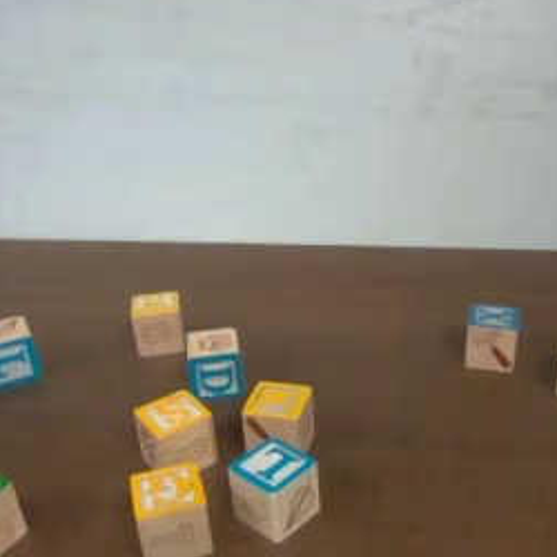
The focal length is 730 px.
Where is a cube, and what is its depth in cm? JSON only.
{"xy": [277, 471], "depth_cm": 32.7}
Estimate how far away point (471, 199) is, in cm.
59.8
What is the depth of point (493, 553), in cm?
32.3
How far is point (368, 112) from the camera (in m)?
0.570
